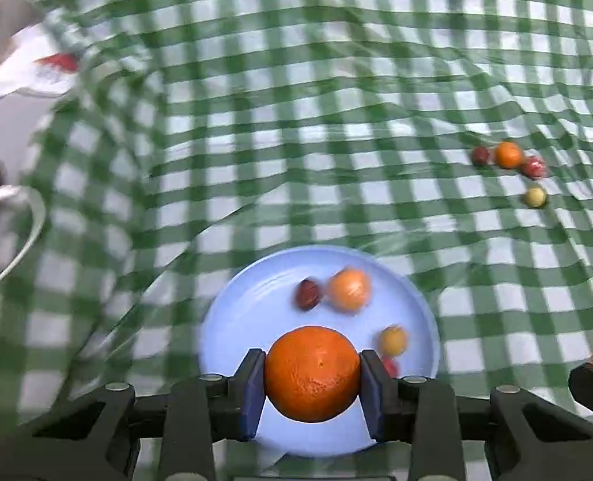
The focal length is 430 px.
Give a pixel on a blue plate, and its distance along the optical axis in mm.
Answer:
(247, 298), 393 mm

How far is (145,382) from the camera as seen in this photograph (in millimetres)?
343

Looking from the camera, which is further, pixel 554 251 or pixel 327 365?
pixel 554 251

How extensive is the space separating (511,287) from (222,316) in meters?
0.284

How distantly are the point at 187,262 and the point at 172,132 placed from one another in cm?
23.6

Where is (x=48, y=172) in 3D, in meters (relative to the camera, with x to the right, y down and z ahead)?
(-0.242, -0.068, 0.364)

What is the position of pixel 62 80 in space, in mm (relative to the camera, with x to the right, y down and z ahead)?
(-278, -191, 429)

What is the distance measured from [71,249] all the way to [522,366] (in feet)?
1.372

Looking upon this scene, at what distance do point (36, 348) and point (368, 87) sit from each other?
522 mm

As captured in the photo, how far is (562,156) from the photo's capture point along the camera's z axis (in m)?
0.518

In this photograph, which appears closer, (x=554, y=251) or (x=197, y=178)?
(x=554, y=251)

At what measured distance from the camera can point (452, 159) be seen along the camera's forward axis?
1.729 feet

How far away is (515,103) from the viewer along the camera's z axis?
55.4 centimetres

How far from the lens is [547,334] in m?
0.358

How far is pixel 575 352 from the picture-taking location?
34.0 cm

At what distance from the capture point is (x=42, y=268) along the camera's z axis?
12.35 inches

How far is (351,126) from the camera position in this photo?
568 mm

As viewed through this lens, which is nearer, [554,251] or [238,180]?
[554,251]
